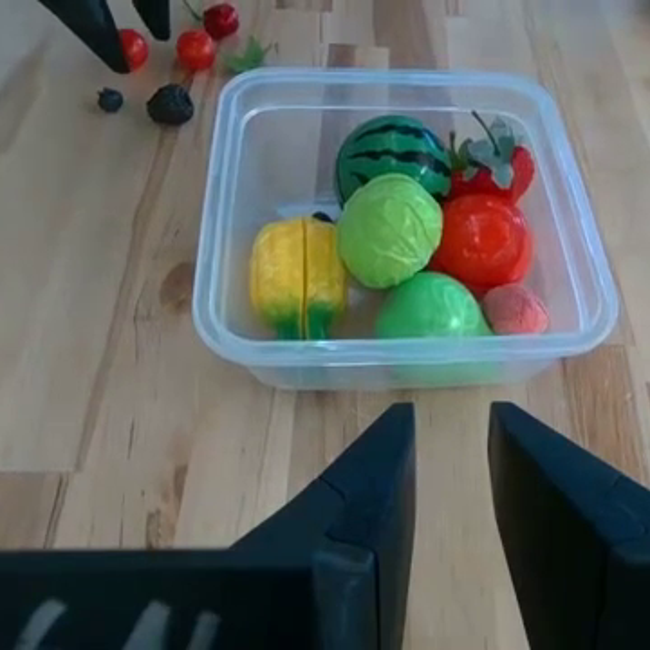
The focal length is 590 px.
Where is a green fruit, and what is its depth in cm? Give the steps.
Position in the image: (430, 309)
Opposite edges: (381, 306), (478, 303)
Apparent span = sqrt((478 - 381)^2 + (306 - 303)^2) = 97 px
Actual span ≈ 4.4 cm
Distance from the camera = focal length * actual span / apparent span = 590 * 4.4 / 97 = 26.8 cm
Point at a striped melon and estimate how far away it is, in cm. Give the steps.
Position in the image: (392, 154)
Opposite edges: (335, 160), (449, 156)
Apparent span = sqrt((449 - 335)^2 + (160 - 156)^2) = 114 px
Actual span ≈ 5.9 cm
Distance from the camera = focal length * actual span / apparent span = 590 * 5.9 / 114 = 30.5 cm
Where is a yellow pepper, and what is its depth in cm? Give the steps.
Position in the image: (297, 268)
Opposite edges: (248, 278), (347, 278)
Apparent span = 347 - 248 = 99 px
Actual span ≈ 4.6 cm
Distance from the camera = focal length * actual span / apparent span = 590 * 4.6 / 99 = 27.4 cm
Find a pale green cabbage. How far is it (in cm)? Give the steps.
Position in the image: (392, 230)
Opposite edges: (342, 258), (436, 201)
Apparent span = sqrt((436 - 342)^2 + (258 - 201)^2) = 110 px
Actual span ≈ 4.9 cm
Distance from the camera = focal length * actual span / apparent span = 590 * 4.9 / 110 = 26.3 cm
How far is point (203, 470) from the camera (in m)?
0.26
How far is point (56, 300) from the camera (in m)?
0.30
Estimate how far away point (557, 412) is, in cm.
29.2
